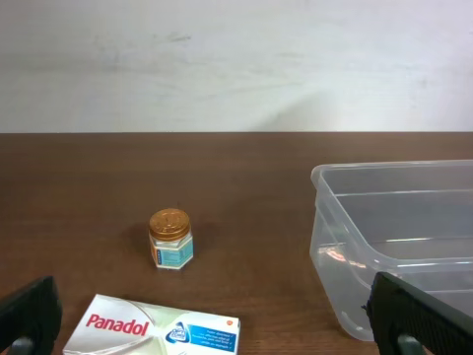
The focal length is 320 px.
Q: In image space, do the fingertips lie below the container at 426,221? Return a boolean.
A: True.
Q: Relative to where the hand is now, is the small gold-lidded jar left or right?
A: That's left.
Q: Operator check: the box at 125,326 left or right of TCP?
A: Pretty sure it's left.
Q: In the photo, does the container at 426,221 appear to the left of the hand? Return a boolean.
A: False
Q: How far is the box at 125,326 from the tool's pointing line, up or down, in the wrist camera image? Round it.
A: Nudge it 13 centimeters down.
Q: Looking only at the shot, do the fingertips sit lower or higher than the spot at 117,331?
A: In the shot, the fingertips appear higher than the spot at 117,331.
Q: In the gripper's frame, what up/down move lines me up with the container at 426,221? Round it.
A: It's 13 centimeters down in the gripper's frame.
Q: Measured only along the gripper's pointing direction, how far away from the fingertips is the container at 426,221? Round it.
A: About 22 centimeters.
